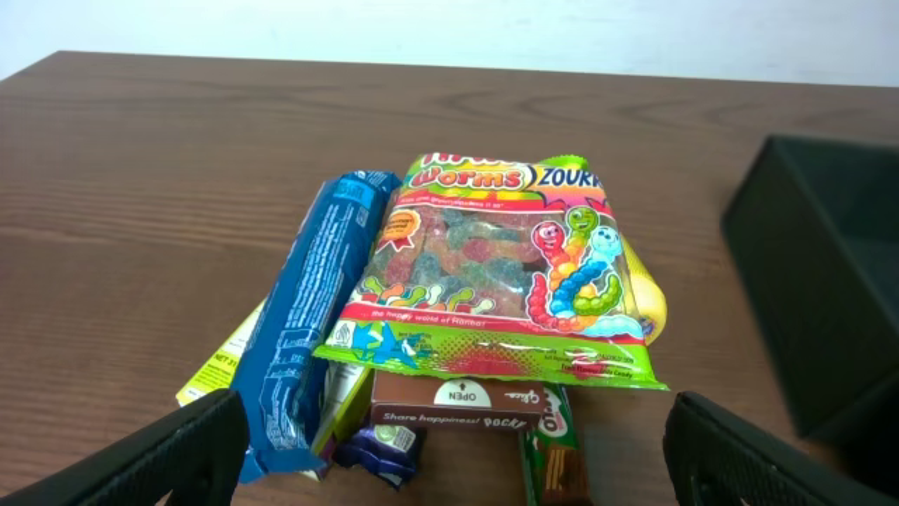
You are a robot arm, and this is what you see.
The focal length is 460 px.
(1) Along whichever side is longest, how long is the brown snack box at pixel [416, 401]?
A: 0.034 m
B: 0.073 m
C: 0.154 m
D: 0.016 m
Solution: B: 0.073 m
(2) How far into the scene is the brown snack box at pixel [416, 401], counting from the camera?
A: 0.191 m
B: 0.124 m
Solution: A: 0.191 m
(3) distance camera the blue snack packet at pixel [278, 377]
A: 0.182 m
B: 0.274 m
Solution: A: 0.182 m
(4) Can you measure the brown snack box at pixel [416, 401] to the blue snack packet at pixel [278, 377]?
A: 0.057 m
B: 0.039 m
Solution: A: 0.057 m
